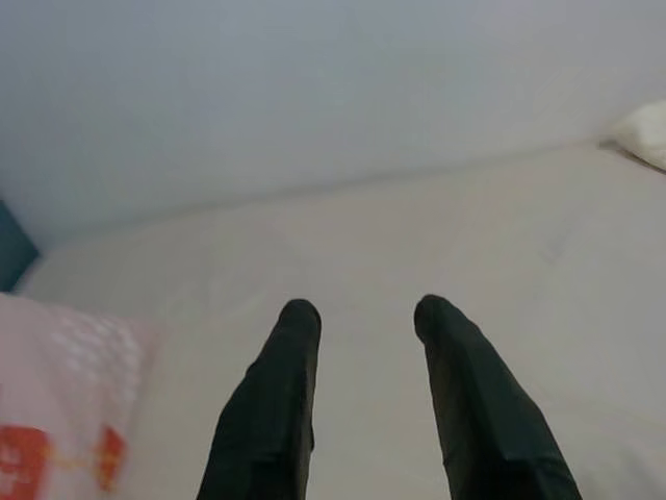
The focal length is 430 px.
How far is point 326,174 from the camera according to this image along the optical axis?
868mm

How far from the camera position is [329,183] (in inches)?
34.66

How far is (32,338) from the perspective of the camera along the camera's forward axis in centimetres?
45.4

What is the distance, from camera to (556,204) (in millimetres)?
760

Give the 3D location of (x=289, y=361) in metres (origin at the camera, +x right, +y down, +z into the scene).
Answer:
(-0.008, 0.020, 0.077)

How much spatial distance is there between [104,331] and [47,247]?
0.453 m

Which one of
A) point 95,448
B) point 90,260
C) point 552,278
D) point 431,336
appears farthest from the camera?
point 90,260

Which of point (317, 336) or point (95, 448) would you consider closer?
point (317, 336)

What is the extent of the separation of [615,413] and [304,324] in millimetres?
475

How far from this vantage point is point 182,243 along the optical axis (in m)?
0.791

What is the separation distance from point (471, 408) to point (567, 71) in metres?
0.952

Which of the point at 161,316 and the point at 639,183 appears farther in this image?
the point at 639,183

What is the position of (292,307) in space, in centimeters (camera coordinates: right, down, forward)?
(-1.0, 1.4, 10.1)

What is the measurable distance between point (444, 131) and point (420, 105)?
0.078m

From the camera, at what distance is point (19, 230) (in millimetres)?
837

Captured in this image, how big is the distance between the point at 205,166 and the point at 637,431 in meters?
0.763

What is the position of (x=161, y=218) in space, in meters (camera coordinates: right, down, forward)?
(-0.352, -0.065, 0.858)

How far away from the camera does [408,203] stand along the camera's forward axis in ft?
2.632

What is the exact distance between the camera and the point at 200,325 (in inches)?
24.03

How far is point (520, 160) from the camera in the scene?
0.896 metres

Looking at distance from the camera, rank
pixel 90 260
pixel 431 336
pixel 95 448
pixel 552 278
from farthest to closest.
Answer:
pixel 90 260 > pixel 552 278 > pixel 95 448 > pixel 431 336

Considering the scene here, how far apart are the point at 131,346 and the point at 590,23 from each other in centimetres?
95.1

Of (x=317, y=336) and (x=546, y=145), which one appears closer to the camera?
(x=317, y=336)
